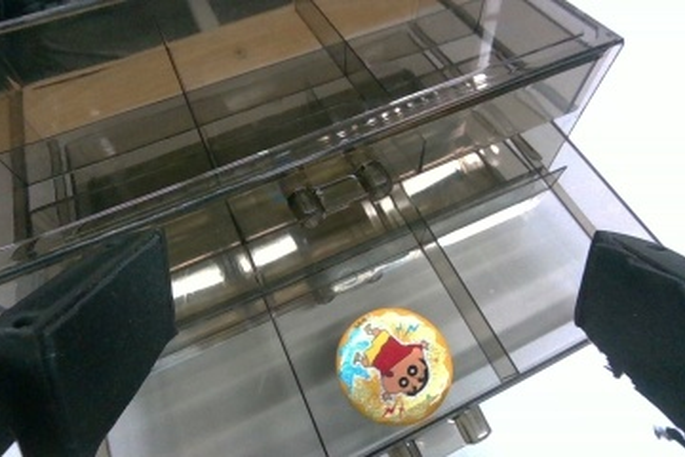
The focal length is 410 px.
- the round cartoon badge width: 4.3 cm
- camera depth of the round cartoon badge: 15.6 cm
